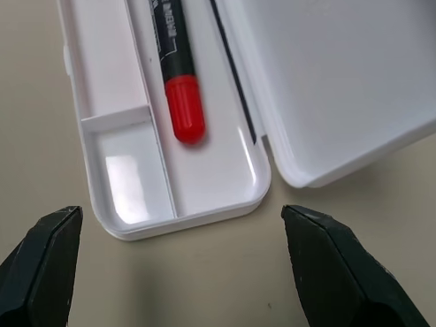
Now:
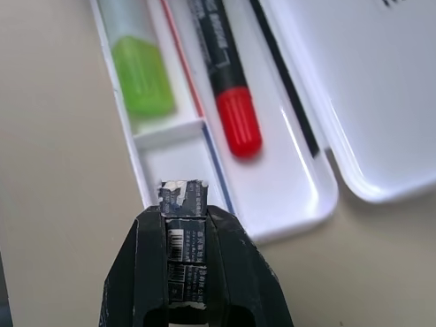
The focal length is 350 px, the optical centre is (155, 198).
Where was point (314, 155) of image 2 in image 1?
[254, 142]
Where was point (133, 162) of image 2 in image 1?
[84, 145]
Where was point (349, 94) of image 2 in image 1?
[285, 81]
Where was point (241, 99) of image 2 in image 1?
[186, 87]
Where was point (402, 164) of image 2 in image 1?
[322, 151]
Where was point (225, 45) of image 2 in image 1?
[174, 34]
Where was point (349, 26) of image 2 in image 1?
[285, 15]
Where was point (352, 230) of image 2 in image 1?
hidden
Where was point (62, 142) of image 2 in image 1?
[21, 125]
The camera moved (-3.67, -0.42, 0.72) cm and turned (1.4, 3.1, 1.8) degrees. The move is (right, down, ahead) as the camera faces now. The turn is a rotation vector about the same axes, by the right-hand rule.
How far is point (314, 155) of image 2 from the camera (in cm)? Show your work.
Match in image 1: (254, 142)
Lens distortion: small
Corrected for the turn = (254, 142) rotated by (-1.4, -3.1, -1.8) degrees = (232, 149)
Disparity in x = 232 - 314 = -82 px
Pixels from centre = 232 - 155 = 77 px
Depth = (focal length * move right - pixels from centre * move ahead) / disparity = (350 * (-3.67) - 77 * 0.72) / (-82) = (-1284.5 - 55.44) / (-82) = -1339.94 / (-82) = 16.3 cm
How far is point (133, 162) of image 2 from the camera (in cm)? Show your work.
Match in image 1: (84, 145)
Lens distortion: small
Corrected for the turn = (84, 145) rotated by (-1.4, -3.1, -1.8) degrees = (63, 156)
Disparity in x = 63 - 133 = -70 px
Pixels from centre = 63 - 155 = -92 px
Depth = (focal length * move right - pixels from centre * move ahead) / disparity = (350 * (-3.67) - (-92) * 0.72) / (-70) = (-1284.5 - (-66.24)) / (-70) = -1218.26 / (-70) = 17.4 cm
